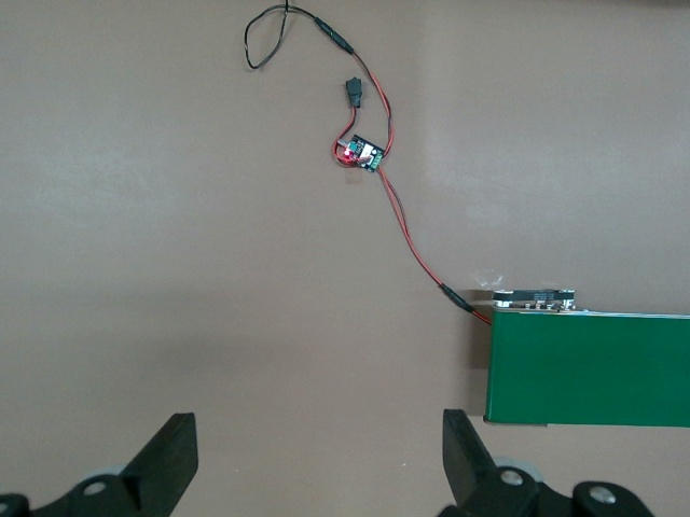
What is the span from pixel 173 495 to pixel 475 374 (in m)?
0.550

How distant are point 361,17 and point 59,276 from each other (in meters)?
0.557

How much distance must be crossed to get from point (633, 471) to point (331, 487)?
46.0 cm

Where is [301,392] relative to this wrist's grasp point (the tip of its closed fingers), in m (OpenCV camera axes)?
(-0.059, 0.128, 0.448)

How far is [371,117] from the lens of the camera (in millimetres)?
580

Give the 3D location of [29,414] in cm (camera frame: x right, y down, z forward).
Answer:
(-46.6, 22.1, 60.6)

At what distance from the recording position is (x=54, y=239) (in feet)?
1.921

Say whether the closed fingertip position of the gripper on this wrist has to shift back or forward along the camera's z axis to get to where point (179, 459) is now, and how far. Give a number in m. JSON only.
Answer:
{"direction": "back", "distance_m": 0.028}

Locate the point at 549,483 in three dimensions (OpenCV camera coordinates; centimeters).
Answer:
(30.6, 33.6, 63.1)

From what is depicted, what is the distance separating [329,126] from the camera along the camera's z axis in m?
0.580

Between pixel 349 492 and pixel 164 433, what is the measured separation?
1.897ft

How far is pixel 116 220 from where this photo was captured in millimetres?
585

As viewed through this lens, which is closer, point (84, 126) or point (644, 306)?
point (84, 126)

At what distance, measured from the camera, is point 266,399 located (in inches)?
24.10

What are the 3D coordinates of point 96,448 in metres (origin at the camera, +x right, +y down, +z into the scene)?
(-0.373, 0.275, 0.613)

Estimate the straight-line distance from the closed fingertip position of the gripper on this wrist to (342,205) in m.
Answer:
0.450

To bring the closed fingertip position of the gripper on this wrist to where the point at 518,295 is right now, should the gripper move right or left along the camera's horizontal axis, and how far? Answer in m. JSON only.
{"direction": "right", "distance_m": 0.230}

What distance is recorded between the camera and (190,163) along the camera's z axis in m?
0.581

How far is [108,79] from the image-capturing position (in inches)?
22.35

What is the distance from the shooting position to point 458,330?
1.996 feet

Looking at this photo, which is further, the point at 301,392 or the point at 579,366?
the point at 301,392

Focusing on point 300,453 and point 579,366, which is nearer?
point 579,366

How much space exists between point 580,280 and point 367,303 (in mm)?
313

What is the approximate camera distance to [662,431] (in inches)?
24.66

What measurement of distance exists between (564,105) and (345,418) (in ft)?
1.799
